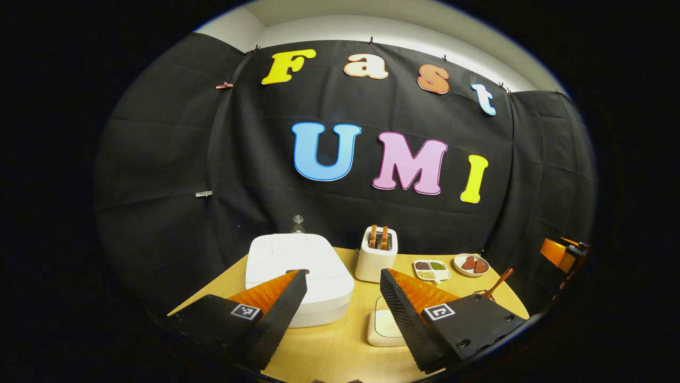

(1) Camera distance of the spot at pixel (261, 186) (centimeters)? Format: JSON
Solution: {"estimate_cm": 77.7}
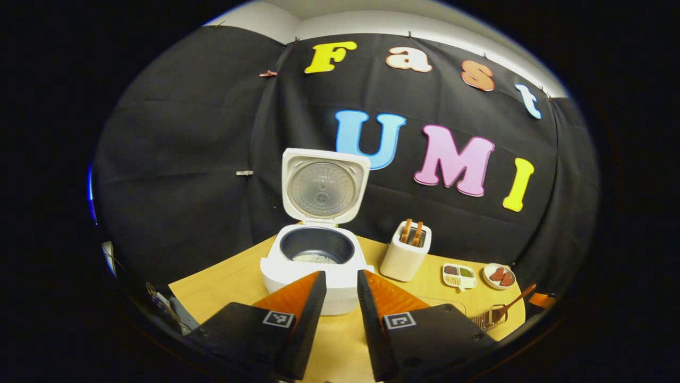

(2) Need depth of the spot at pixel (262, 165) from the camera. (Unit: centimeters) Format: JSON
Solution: {"estimate_cm": 89.5}
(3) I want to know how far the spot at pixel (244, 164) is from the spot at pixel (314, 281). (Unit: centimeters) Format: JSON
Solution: {"estimate_cm": 95.3}
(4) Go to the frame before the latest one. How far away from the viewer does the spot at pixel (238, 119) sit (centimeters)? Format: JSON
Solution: {"estimate_cm": 70.0}
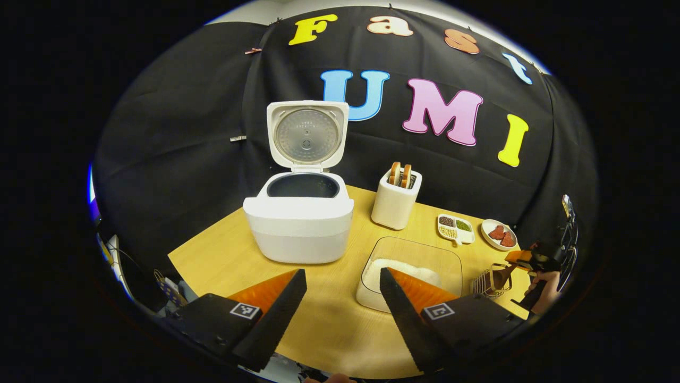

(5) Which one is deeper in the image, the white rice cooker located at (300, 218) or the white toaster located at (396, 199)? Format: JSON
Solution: {"estimate": "white toaster"}
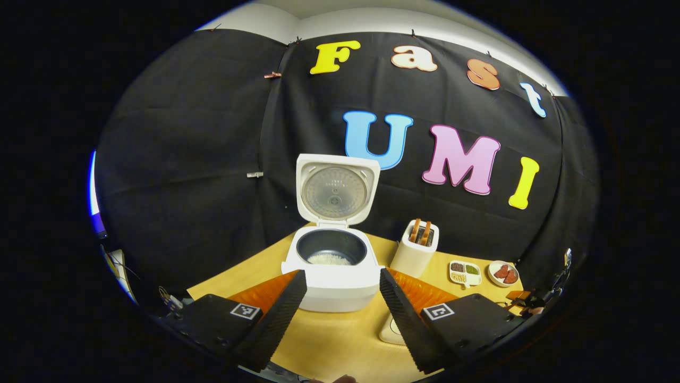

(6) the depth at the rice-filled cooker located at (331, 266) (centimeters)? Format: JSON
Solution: {"estimate_cm": 32.0}
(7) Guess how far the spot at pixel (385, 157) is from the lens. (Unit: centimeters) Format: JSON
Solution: {"estimate_cm": 74.4}
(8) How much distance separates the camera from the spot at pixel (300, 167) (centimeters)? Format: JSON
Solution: {"estimate_cm": 46.2}
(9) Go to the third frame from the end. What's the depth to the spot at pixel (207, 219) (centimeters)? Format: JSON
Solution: {"estimate_cm": 70.4}
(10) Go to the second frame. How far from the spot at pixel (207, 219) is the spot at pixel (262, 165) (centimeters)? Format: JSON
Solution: {"estimate_cm": 48.0}
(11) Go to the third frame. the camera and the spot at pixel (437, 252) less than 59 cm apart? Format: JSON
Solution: {"estimate": true}
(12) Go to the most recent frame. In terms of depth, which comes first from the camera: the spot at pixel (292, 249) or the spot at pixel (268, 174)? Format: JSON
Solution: {"estimate": "spot at pixel (292, 249)"}
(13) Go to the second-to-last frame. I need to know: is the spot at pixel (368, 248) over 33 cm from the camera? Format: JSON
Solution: {"estimate": true}
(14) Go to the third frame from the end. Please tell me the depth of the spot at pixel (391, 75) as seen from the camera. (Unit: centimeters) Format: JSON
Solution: {"estimate_cm": 59.6}
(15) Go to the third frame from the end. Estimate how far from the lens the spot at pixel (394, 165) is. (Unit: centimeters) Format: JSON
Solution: {"estimate_cm": 71.4}
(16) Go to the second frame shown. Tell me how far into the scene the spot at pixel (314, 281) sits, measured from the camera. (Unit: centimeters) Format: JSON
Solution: {"estimate_cm": 12.9}
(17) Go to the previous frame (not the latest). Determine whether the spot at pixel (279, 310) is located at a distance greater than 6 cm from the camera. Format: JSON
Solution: {"estimate": true}
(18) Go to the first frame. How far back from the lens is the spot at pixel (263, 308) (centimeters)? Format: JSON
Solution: {"estimate_cm": 7.2}
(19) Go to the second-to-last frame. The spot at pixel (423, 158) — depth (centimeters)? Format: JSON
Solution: {"estimate_cm": 67.9}
